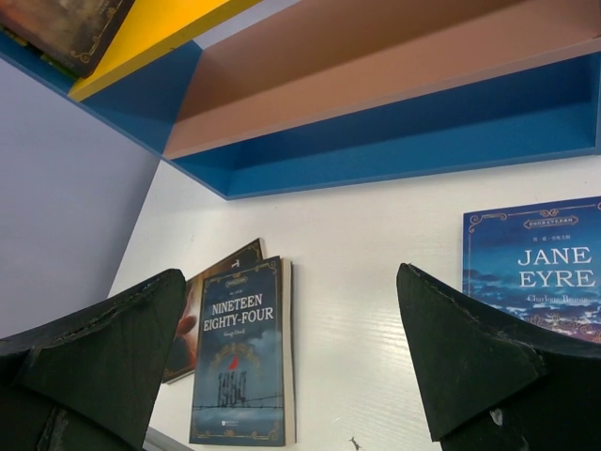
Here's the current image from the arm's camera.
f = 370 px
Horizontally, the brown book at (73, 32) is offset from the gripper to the left.
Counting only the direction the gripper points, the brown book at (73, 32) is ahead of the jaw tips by 31.9 cm.
